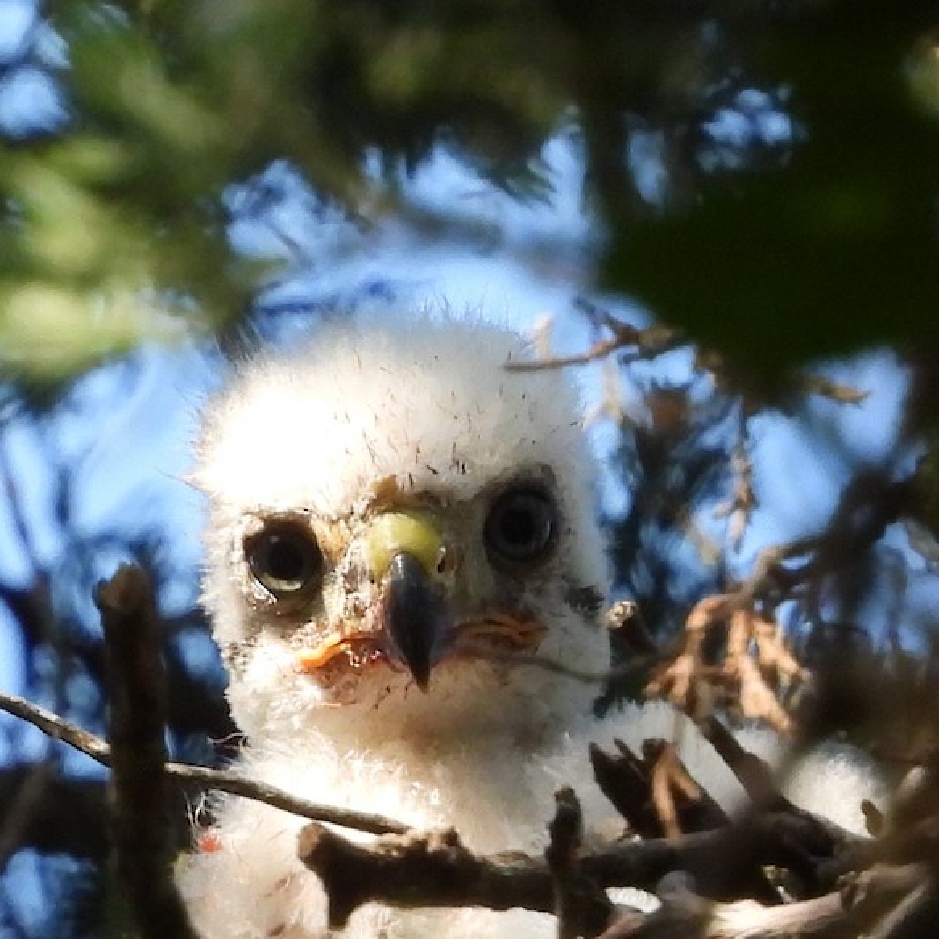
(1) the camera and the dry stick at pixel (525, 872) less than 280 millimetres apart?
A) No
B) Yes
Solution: A
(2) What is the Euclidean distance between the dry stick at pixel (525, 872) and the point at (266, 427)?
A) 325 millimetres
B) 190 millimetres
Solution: A
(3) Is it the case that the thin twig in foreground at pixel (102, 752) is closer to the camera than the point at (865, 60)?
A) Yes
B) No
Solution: B
